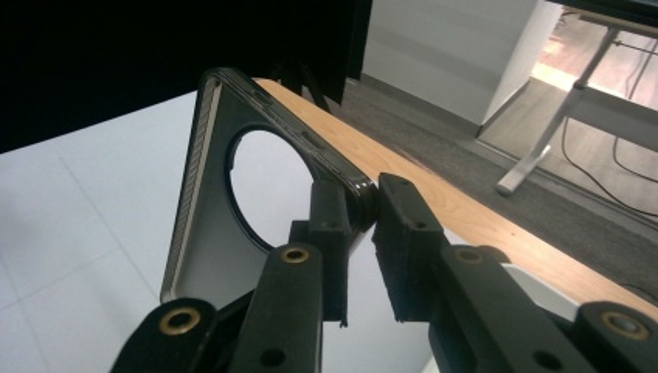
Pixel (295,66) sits 63.0 inches from the camera.
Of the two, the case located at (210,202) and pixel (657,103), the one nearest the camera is the case located at (210,202).
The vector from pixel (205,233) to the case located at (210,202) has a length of 0.8 inches.
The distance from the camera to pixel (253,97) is 4.2 inches.
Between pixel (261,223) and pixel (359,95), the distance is 65.0 inches.
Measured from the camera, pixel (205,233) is 6.4 inches away.
